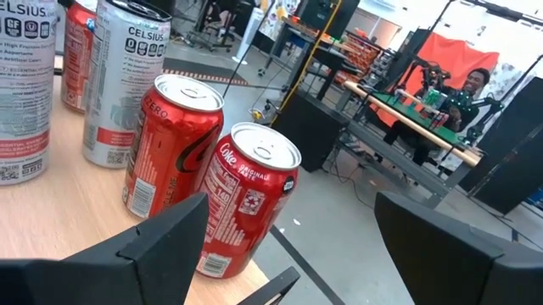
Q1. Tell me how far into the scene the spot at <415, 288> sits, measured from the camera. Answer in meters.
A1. 0.08 m.

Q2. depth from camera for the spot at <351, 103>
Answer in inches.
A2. 114 in.

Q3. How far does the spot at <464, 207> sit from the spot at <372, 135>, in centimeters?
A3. 183 cm.

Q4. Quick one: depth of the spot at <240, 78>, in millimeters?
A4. 3892 mm.

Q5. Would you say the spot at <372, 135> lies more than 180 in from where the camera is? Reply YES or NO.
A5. NO.

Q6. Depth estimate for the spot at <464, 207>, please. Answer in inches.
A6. 132 in.

